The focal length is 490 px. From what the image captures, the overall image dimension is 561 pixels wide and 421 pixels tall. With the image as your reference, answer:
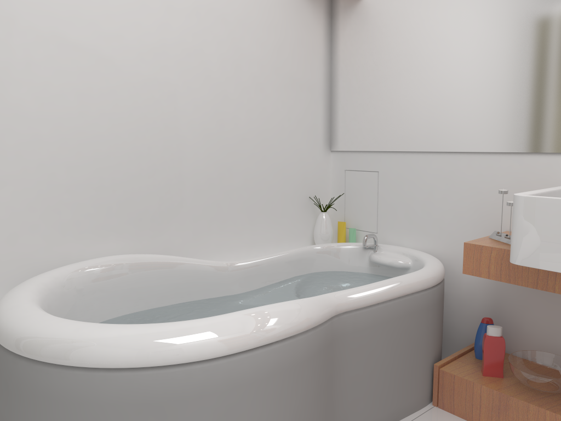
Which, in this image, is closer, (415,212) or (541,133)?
(541,133)

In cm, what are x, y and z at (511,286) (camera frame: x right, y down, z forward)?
(99, 33, 209)

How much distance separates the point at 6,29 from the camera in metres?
1.70

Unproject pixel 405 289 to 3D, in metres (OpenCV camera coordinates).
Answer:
(0.48, 0.30, 1.85)

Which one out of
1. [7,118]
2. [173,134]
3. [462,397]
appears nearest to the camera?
[7,118]

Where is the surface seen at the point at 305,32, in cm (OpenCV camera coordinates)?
(13, -95, 259)

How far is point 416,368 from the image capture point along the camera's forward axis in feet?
6.38

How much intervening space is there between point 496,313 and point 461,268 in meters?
0.25

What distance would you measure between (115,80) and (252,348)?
4.23 ft

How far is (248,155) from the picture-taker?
2.43m

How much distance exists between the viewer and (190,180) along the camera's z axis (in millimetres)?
2231

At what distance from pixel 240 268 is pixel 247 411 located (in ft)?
3.14

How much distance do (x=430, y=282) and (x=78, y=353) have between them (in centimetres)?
135

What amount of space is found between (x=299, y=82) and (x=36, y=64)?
1.30 meters

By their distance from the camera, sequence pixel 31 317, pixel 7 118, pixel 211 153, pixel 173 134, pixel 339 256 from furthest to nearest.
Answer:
1. pixel 339 256
2. pixel 211 153
3. pixel 173 134
4. pixel 7 118
5. pixel 31 317

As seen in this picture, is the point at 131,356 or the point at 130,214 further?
the point at 130,214

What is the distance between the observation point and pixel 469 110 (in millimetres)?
2149

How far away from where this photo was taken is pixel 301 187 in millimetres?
2686

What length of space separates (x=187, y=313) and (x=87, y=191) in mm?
627

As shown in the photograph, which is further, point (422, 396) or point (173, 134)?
point (173, 134)

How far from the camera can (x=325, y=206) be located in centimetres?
271

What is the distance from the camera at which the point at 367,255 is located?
2487 mm

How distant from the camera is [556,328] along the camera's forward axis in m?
1.97
